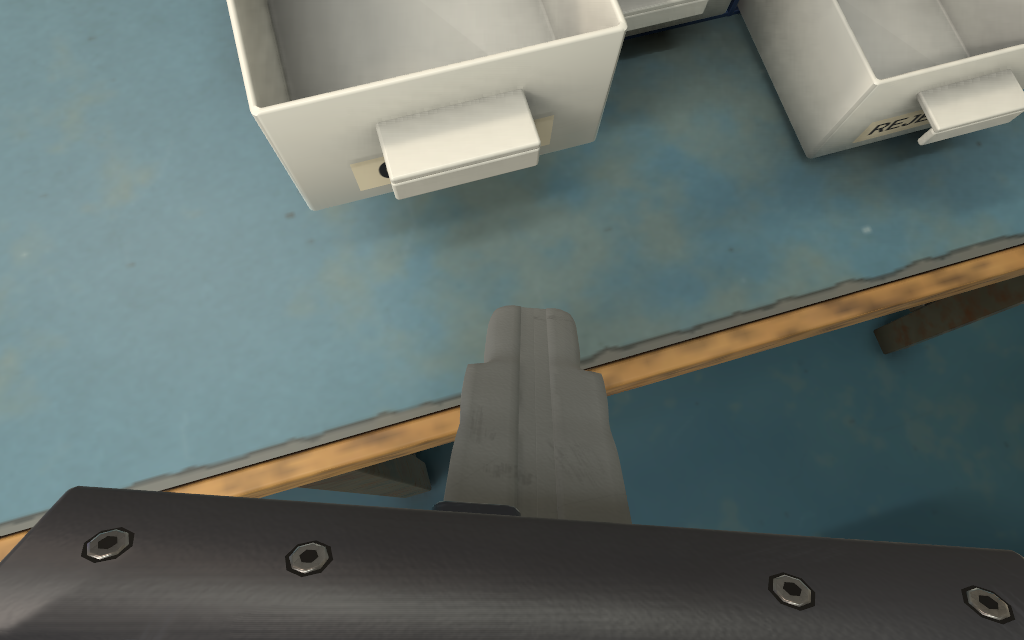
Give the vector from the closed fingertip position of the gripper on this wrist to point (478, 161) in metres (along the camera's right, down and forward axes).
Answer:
(-0.013, -0.046, 0.006)

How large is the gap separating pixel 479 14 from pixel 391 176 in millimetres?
91

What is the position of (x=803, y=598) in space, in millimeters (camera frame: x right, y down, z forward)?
(30, 29, 68)

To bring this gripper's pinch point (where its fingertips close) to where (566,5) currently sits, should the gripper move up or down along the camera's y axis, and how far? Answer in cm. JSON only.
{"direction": "up", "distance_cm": 10.2}

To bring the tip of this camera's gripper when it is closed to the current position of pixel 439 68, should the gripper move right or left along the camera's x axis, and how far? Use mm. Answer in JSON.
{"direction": "left", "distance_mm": 22}

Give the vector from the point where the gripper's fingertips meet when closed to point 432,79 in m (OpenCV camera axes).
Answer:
(-0.024, -0.064, -0.004)

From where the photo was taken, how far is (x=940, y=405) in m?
1.067

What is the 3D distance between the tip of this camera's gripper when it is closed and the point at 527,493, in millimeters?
68

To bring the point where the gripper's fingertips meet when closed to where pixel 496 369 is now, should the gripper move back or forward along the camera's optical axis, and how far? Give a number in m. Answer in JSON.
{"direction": "back", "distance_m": 0.034}

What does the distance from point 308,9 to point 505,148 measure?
105 millimetres

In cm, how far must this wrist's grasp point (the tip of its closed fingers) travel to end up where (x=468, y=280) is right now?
11.0

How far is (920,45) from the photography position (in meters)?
0.301

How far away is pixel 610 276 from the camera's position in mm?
272

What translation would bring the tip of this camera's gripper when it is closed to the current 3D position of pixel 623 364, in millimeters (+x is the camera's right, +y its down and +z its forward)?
(40, 12, 98)

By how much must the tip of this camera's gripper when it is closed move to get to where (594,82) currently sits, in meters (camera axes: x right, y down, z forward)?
(0.018, -0.071, 0.018)

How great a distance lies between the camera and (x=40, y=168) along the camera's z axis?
277 millimetres

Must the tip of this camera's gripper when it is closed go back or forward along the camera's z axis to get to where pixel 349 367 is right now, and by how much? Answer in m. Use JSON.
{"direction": "forward", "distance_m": 0.094}

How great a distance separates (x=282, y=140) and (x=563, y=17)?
98 millimetres

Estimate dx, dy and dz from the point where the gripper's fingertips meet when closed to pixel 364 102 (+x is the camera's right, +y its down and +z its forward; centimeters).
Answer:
(-4.0, -5.9, -0.3)

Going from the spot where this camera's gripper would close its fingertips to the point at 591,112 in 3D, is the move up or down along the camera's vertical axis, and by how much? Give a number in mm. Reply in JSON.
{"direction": "up", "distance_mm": 67}
